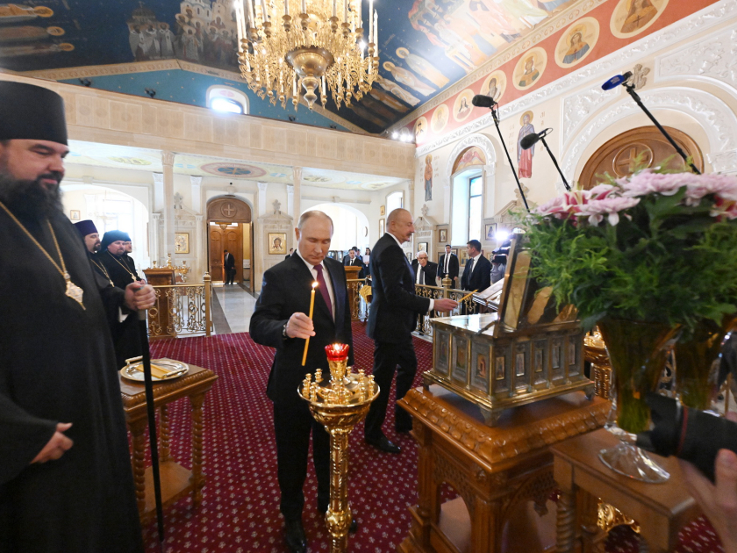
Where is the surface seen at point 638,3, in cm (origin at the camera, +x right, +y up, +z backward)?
(486, 492, -681)

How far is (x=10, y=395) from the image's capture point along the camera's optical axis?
1050mm

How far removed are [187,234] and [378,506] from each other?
13.8 metres

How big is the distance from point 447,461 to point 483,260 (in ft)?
19.9

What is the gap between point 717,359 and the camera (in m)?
1.08

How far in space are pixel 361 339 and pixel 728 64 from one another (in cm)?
706

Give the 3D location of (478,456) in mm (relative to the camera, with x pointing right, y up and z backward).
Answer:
(389, -642, -1315)

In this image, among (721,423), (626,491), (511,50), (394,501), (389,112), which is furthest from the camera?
(389,112)

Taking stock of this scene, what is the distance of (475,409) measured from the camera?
1.60 metres

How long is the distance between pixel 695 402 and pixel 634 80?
8.10 metres

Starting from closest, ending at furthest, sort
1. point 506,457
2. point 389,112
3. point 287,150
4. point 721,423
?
1. point 721,423
2. point 506,457
3. point 287,150
4. point 389,112

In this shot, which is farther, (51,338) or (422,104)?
(422,104)

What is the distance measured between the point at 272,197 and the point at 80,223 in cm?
1232

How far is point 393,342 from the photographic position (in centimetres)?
290

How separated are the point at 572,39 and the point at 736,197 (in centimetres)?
930

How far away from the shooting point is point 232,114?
10.7 metres

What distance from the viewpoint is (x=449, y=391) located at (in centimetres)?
180

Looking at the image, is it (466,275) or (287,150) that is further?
(287,150)

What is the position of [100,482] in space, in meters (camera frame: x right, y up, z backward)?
(-0.90, -0.69, -1.18)

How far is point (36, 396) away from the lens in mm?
1076

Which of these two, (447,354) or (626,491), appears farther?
(447,354)

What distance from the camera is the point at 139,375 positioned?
1944 millimetres

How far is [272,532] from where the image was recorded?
2.06 metres
